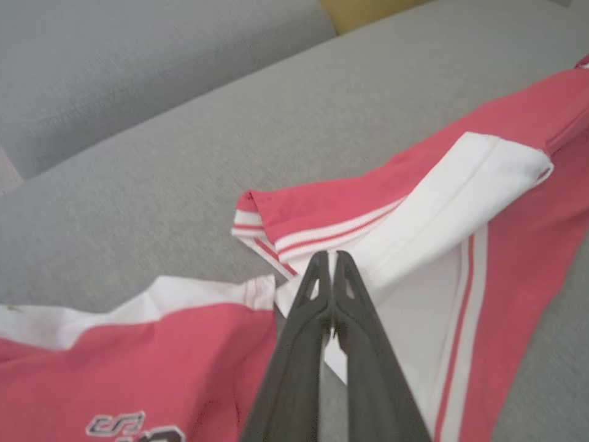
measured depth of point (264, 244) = 21.3 centimetres
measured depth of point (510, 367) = 16.2 centimetres
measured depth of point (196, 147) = 29.4 centimetres
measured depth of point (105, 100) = 42.3 centimetres
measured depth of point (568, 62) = 34.8 centimetres
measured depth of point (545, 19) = 43.6 centimetres
